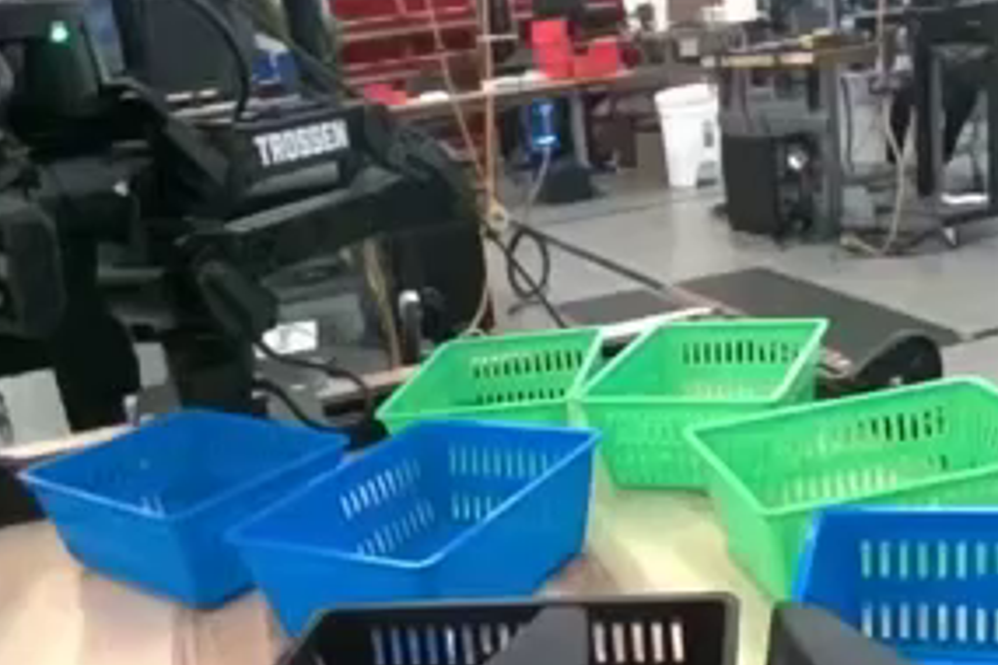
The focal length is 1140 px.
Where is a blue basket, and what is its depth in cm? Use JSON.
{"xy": [407, 530], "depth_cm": 64.3}
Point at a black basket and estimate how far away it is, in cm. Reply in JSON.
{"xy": [376, 663], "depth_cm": 40.5}
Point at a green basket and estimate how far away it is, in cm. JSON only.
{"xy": [936, 442], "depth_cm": 58.5}
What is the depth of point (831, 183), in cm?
387.4
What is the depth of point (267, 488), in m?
0.606
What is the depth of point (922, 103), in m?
3.845
